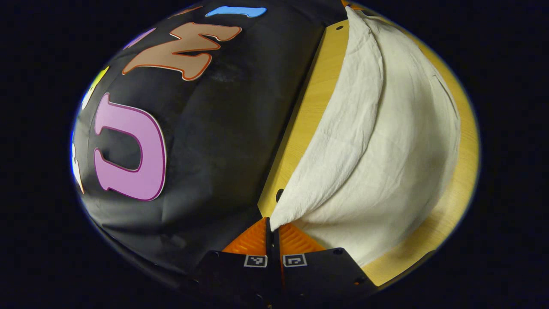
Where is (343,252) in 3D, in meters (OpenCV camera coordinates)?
(0.042, 0.066, 0.056)

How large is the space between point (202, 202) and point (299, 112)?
1.444 feet

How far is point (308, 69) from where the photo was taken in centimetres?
39.8

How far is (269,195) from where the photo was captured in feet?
1.489

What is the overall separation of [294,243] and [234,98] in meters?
0.356

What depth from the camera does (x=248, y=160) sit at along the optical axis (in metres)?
0.399

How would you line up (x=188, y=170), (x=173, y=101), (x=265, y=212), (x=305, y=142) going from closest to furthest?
(x=173, y=101) → (x=188, y=170) → (x=305, y=142) → (x=265, y=212)

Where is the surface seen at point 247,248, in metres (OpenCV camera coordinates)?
(-0.019, 0.072, 0.074)

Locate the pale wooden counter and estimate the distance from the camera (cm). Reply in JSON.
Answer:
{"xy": [300, 128], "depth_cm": 40.0}

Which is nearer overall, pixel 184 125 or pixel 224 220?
pixel 184 125

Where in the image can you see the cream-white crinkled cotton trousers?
[386,141]

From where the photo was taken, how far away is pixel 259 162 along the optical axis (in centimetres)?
42.4

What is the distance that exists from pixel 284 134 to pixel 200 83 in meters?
0.324

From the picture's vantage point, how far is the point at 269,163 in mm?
454

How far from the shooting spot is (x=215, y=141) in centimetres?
32.3

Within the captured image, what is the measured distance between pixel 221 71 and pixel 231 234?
1.948 feet

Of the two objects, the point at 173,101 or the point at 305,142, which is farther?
the point at 305,142

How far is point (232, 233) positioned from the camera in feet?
1.369

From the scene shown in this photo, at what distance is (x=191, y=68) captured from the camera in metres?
0.222
